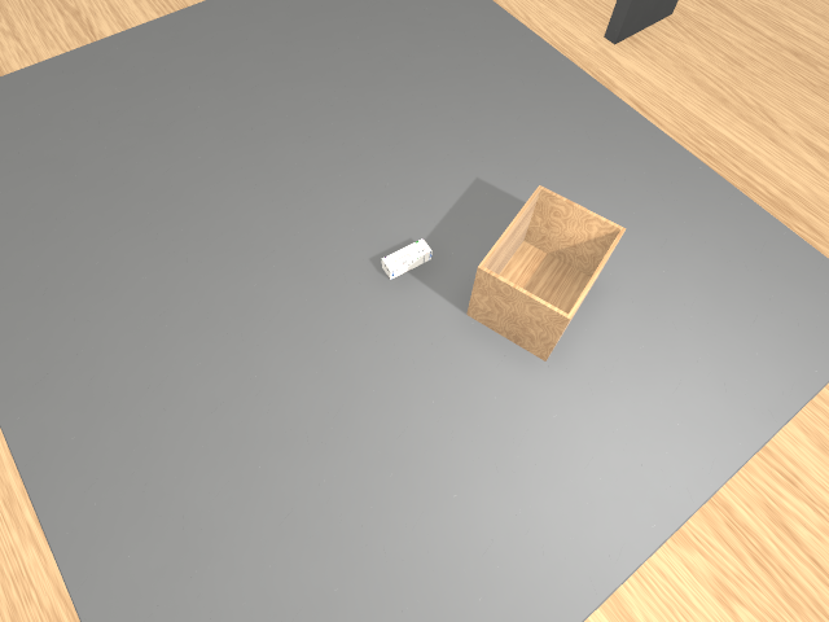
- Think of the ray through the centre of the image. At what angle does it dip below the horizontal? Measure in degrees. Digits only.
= 61
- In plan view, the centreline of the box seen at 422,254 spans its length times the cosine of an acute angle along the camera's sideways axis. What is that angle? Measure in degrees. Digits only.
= 32
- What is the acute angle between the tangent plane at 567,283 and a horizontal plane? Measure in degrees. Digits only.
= 0
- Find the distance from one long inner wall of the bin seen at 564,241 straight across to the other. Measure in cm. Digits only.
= 11.1
